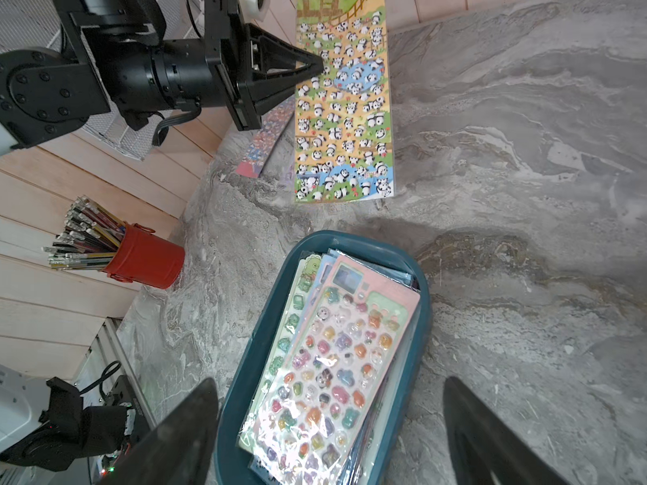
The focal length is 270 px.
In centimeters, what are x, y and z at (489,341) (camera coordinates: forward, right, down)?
(22.9, 14.3, 7.9)

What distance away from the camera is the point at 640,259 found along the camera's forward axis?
7.62 inches

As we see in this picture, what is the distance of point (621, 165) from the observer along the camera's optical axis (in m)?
0.219

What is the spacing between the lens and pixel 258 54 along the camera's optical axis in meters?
0.252

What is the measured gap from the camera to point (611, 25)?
26.3 centimetres

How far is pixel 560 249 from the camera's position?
22.3 cm

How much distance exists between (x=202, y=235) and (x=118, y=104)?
348 millimetres

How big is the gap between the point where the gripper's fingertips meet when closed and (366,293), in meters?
0.172

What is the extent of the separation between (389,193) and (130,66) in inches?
9.84

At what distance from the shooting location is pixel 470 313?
0.805ft

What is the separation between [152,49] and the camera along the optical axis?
0.791ft

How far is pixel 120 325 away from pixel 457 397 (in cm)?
76.6

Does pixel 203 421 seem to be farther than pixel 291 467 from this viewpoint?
No

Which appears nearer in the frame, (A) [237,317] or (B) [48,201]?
(A) [237,317]

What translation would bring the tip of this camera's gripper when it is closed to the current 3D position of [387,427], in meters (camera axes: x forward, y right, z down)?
(0.124, 0.048, 0.090)

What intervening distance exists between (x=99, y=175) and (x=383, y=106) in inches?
25.05

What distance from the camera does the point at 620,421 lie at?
0.173m

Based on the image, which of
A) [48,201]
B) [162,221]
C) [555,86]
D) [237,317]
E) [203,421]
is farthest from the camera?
[162,221]

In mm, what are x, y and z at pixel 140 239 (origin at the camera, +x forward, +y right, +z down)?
(527, -347, -6)

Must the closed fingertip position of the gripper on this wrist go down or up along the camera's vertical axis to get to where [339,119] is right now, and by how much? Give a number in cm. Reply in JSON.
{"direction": "up", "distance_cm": 16.2}

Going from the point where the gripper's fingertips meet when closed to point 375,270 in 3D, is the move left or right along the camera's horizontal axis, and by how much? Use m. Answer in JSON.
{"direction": "right", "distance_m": 0.048}

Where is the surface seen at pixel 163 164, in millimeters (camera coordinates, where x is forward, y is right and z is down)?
(666, -386, -176)

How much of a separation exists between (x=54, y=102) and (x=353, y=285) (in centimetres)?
29.0

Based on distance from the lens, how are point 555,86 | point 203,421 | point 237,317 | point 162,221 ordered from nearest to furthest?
point 203,421 → point 555,86 → point 237,317 → point 162,221

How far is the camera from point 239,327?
414 mm

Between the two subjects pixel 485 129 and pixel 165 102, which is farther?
pixel 485 129

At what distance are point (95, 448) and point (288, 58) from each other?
54.1cm
